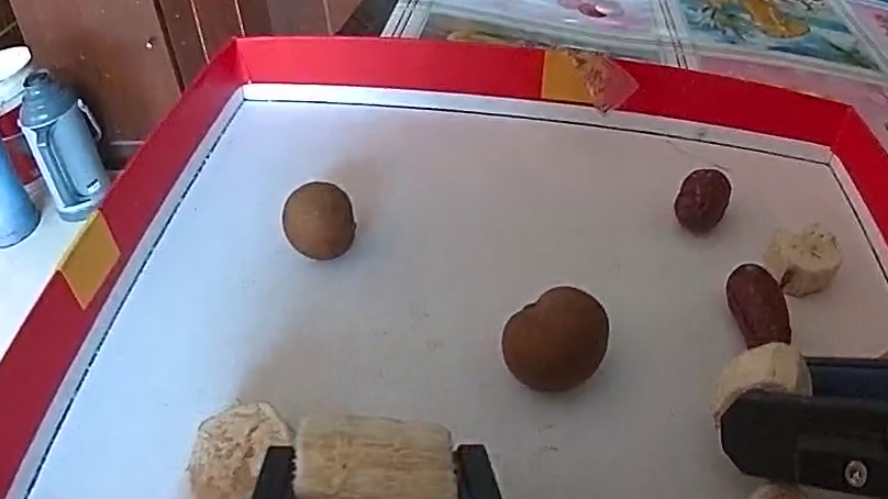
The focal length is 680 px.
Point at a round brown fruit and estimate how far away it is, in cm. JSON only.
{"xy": [553, 337], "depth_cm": 14.9}
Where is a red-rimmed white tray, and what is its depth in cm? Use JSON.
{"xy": [708, 90], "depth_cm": 22.8}
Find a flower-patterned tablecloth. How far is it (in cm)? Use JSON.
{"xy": [762, 4], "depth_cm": 35.1}
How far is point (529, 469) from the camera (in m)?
0.146
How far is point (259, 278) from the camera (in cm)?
19.4
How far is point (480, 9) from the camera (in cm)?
33.6
